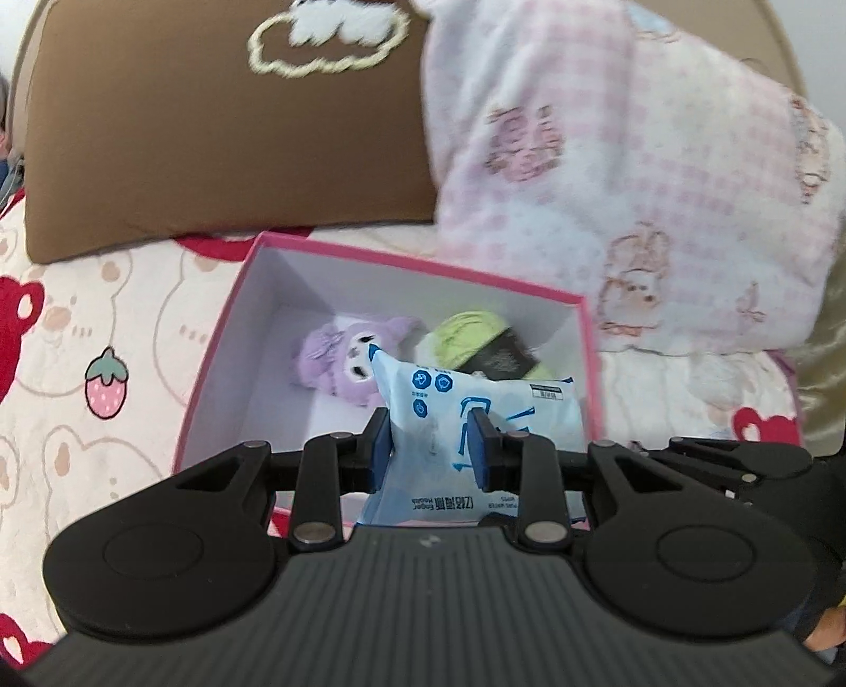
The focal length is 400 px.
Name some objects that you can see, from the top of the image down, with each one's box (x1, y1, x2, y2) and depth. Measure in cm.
- brown pillow: [24, 0, 436, 263], 29.9 cm
- pink white box: [174, 232, 602, 471], 35.9 cm
- green yarn ball: [433, 311, 555, 380], 33.4 cm
- purple plush toy: [294, 317, 420, 409], 33.5 cm

